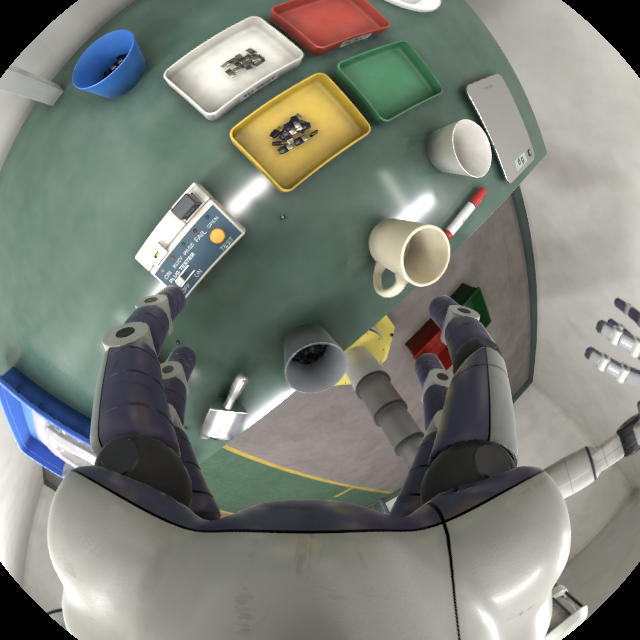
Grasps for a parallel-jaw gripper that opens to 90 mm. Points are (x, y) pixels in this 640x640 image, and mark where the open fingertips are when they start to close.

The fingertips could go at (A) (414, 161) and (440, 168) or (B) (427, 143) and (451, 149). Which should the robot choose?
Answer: B

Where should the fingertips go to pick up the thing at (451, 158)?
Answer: [[436, 123], [451, 179]]

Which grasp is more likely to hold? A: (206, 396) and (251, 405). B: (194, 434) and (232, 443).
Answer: A

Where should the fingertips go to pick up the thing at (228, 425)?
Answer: [[204, 404], [248, 415]]

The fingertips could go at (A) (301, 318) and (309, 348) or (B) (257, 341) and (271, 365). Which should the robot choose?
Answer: A

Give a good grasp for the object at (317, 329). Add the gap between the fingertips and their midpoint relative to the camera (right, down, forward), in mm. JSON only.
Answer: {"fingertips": [[276, 348], [333, 327]], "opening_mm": 88, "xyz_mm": [-21, 26, 343]}

